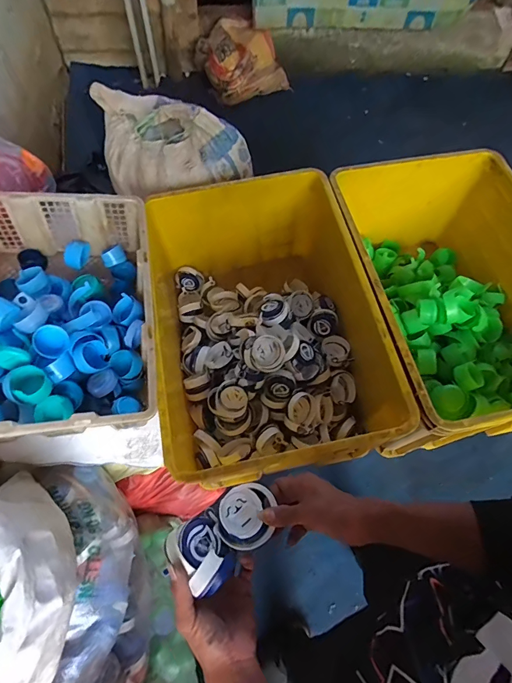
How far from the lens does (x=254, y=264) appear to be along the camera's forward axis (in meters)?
1.122

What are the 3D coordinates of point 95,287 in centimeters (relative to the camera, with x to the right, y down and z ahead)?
(-34.4, -11.7, 79.4)

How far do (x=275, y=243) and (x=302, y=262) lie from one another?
10.1 cm

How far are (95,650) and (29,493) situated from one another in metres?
0.324

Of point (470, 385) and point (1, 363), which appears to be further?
point (470, 385)

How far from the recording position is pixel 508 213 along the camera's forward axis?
885 mm

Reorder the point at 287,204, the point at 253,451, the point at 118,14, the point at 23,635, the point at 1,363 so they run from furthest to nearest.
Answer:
1. the point at 118,14
2. the point at 287,204
3. the point at 253,451
4. the point at 1,363
5. the point at 23,635

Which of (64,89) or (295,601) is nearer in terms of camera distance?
(295,601)

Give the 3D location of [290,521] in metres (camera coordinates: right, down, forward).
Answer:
(0.040, 0.205, 0.426)

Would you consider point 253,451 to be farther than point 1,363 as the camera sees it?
Yes

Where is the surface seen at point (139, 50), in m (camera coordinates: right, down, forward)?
(-0.710, -1.772, 2.256)

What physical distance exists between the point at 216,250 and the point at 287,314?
1.226 ft

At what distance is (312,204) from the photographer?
903mm

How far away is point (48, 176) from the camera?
1018 millimetres

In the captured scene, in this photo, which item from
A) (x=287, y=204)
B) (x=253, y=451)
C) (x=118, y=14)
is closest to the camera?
(x=253, y=451)

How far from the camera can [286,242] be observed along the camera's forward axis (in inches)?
41.78

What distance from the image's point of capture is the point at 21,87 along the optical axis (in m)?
1.635

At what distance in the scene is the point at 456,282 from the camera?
2.992ft

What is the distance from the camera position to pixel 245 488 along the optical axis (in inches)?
18.35

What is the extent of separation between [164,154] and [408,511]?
87.6 centimetres

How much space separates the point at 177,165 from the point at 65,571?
33.56 inches

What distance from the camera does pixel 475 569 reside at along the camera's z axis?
1.307 ft

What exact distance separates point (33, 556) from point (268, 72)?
9.243 ft
